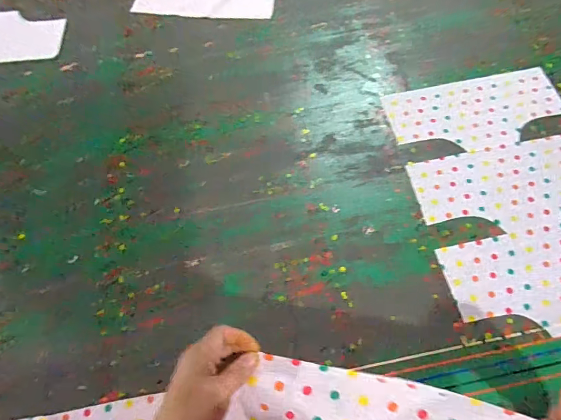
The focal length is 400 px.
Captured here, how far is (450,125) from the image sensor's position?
2.405 ft

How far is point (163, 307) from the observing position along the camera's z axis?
2.008 feet

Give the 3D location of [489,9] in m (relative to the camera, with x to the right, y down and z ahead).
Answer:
(0.455, -0.433, 0.883)

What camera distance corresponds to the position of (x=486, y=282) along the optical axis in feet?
1.89

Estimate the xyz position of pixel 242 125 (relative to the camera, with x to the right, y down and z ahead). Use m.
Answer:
(-0.070, -0.157, 0.785)

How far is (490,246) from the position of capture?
605mm

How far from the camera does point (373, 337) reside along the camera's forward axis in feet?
1.82

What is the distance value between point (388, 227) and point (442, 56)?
1.361 feet

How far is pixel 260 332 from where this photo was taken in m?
0.57

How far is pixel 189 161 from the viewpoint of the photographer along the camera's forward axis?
2.461 feet

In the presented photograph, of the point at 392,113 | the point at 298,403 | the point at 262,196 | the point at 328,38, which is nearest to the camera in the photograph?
the point at 298,403

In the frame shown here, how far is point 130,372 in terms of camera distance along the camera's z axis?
1.829ft

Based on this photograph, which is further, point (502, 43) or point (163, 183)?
point (502, 43)

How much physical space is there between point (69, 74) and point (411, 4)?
2.490ft

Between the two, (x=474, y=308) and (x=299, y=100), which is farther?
(x=299, y=100)

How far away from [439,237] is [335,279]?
0.594ft

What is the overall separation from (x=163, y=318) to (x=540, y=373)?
54.0cm

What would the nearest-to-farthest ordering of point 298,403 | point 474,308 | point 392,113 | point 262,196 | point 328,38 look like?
point 298,403, point 474,308, point 262,196, point 392,113, point 328,38

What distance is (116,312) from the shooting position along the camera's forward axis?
2.012 feet

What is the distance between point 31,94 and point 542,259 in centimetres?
99.7

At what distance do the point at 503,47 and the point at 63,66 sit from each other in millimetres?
935

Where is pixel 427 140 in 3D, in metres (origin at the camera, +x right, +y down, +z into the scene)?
(0.268, -0.124, 0.724)

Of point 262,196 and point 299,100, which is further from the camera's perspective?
point 299,100
